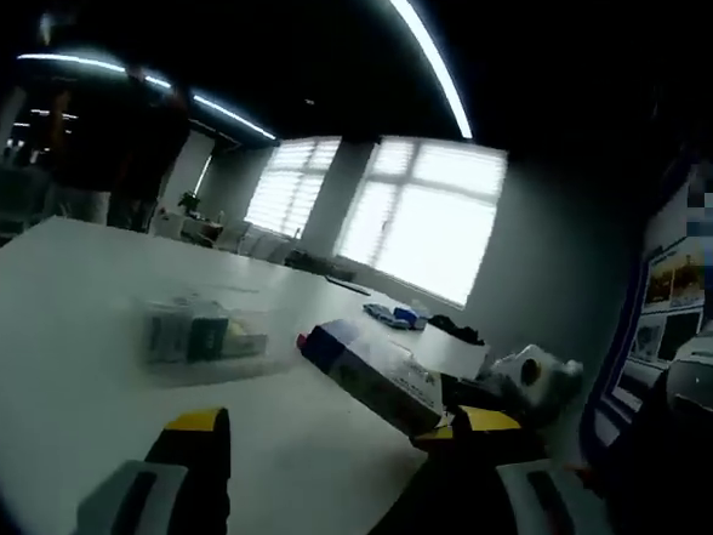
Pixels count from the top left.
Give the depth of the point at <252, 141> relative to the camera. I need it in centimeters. Roughly 533.7 centimeters.
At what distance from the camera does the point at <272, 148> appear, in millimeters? About 4904 millimeters.
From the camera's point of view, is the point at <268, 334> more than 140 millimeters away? yes
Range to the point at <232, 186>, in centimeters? 546.4 centimeters or so.
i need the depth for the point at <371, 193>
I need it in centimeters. Its depth is about 330.8 centimeters.
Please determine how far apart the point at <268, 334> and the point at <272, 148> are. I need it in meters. Straight line: 5.549 meters.
